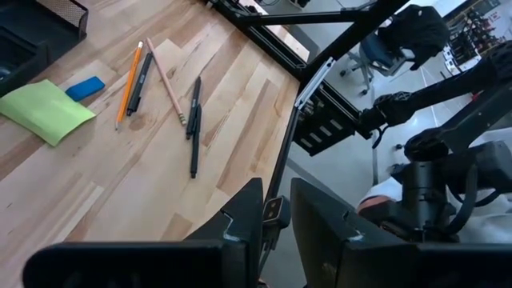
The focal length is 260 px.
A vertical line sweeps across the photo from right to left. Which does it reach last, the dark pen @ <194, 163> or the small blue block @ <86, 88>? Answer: the small blue block
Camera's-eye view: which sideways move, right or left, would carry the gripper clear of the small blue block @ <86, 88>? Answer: right
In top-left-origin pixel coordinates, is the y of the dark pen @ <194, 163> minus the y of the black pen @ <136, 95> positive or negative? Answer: positive
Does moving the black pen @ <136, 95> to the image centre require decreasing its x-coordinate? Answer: no
